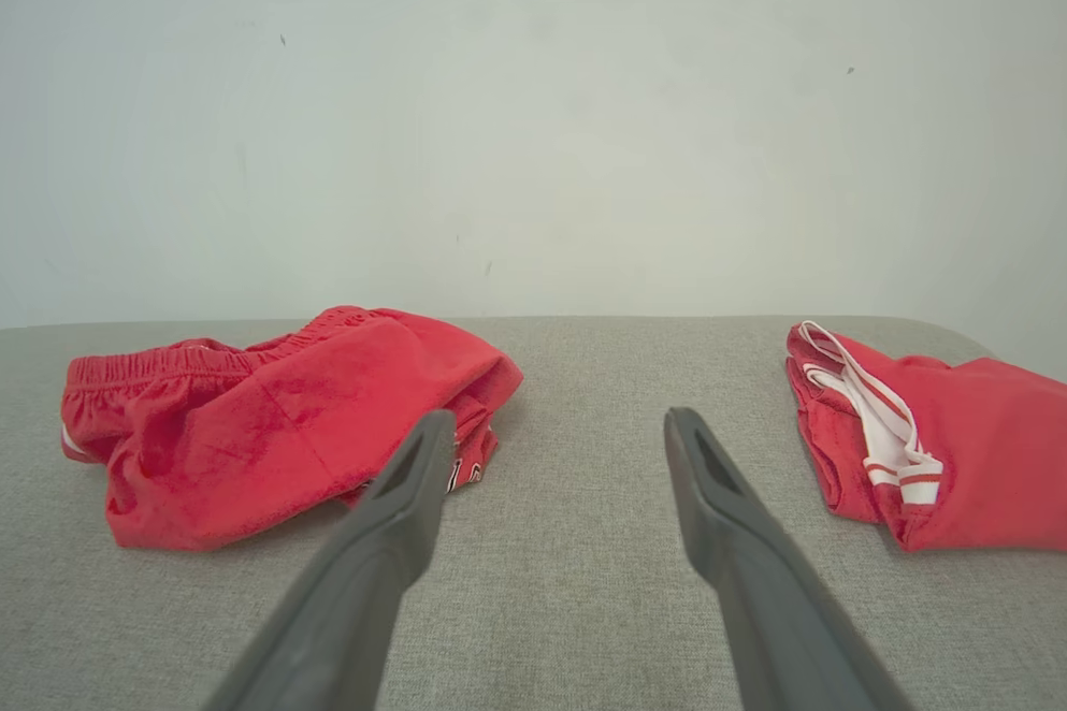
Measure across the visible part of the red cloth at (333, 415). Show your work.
Actual size ≈ 20.0 cm
Edges: (103, 461), (520, 379)
Size in pixels = √((520 − 103)² + (461 − 379)²) = 425 px
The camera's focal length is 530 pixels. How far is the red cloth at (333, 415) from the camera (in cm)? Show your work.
Distance = focal length × actual size ÷ size in pixels = 530 × 20.0 ÷ 425 = 24.9 cm
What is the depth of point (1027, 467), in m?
0.251
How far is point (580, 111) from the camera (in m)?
0.538
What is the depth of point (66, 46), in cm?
52.2
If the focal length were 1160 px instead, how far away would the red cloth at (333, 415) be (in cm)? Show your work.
Distance = focal length × actual size ÷ size in pixels = 1160 × 20.0 ÷ 425 = 54.6 cm
